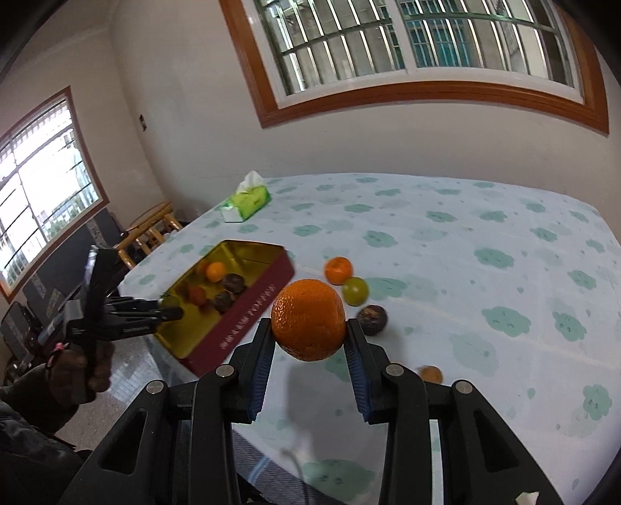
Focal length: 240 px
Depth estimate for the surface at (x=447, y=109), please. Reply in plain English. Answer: The camera sees the surface at (x=447, y=109) at a depth of 55.7 centimetres.
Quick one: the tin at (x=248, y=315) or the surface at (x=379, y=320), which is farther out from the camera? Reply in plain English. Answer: Looking at the surface at (x=379, y=320) and the tin at (x=248, y=315), the one further back is the tin at (x=248, y=315).
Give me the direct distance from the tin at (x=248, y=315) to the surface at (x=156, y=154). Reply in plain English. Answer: As the crow flies, the tin at (x=248, y=315) to the surface at (x=156, y=154) is 263.6 centimetres.
